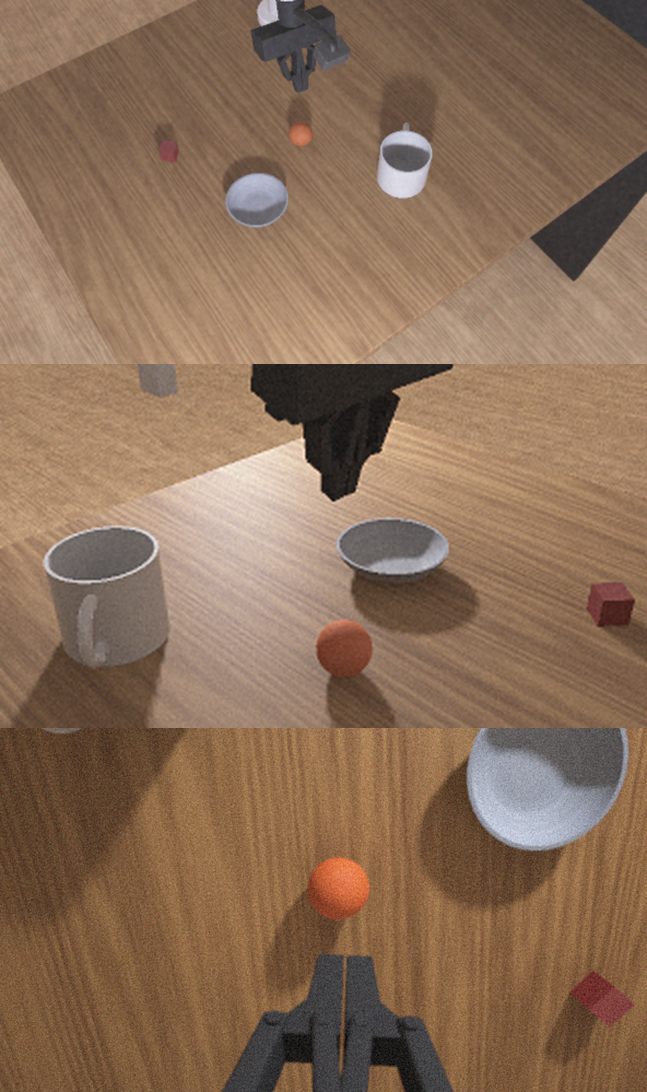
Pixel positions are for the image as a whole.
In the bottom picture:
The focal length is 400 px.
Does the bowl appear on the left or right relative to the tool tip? Right.
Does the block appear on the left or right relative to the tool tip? Right.
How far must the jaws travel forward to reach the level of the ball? 0.104 metres.
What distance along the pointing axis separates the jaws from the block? 0.108 metres.
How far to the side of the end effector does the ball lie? Left: 0.007 metres.
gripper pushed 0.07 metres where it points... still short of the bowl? Yes.
